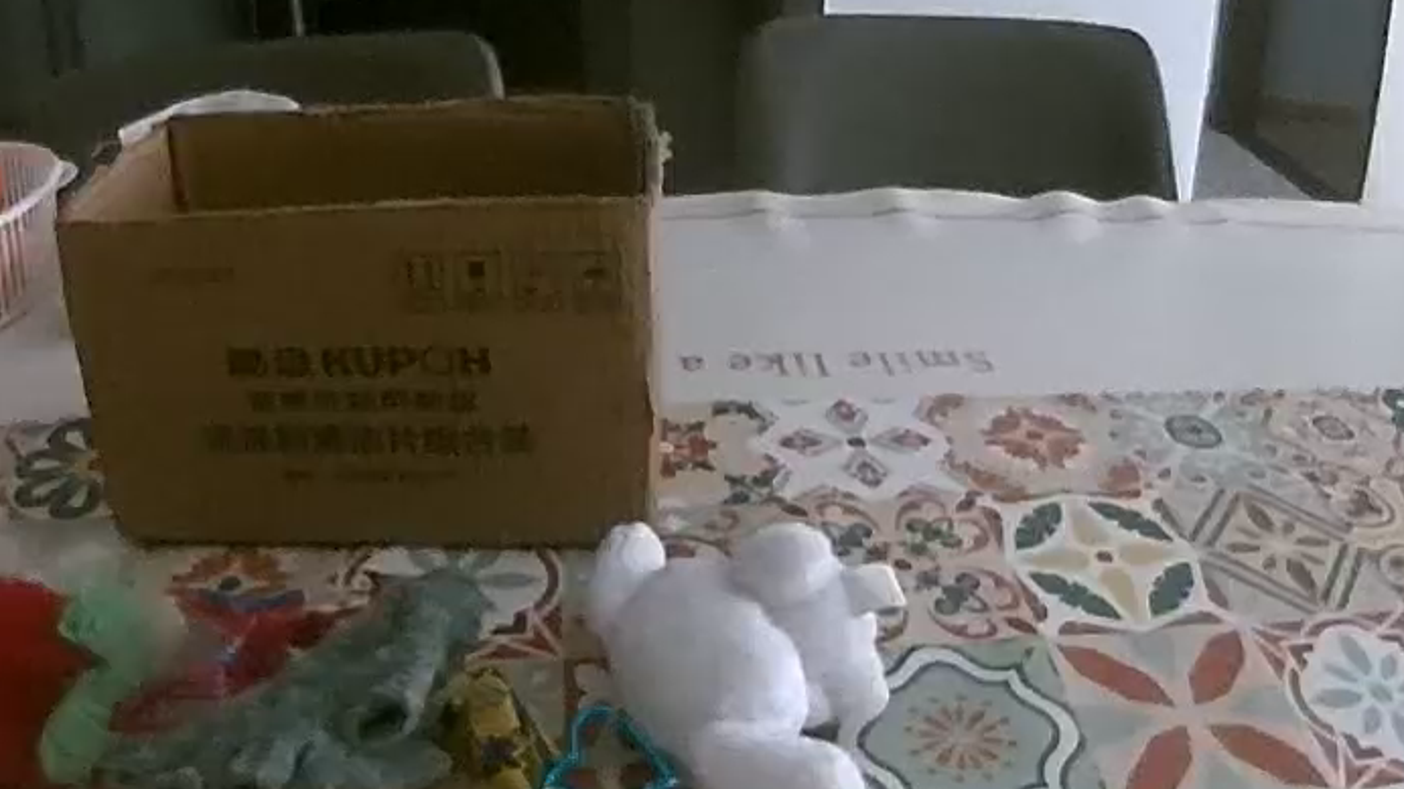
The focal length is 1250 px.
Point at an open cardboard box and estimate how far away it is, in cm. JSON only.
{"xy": [360, 331], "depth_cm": 46.5}
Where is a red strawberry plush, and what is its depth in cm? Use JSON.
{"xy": [5, 676], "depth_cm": 39.0}
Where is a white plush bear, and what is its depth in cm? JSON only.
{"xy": [757, 664], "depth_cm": 38.0}
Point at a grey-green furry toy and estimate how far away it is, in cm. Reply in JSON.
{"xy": [311, 719], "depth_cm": 34.4}
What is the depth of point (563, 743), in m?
0.422
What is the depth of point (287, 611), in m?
0.451
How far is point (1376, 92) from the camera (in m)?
2.519
